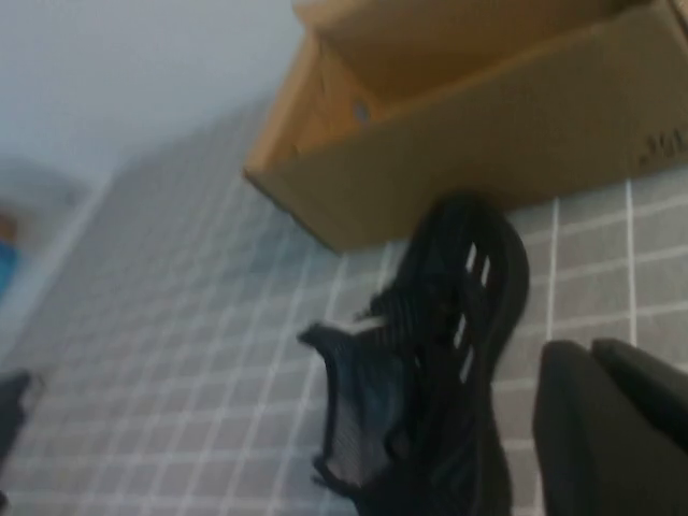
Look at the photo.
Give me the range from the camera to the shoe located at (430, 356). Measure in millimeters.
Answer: About 420 mm from the camera.
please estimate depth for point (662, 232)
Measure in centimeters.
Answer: It's about 38.6 cm away.
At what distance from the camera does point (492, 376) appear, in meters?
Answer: Approximately 0.397 m.
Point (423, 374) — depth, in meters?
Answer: I'd say 0.418 m.
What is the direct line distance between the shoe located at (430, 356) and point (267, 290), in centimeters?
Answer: They're about 24.4 cm apart.
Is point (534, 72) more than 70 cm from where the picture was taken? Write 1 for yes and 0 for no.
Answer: 0
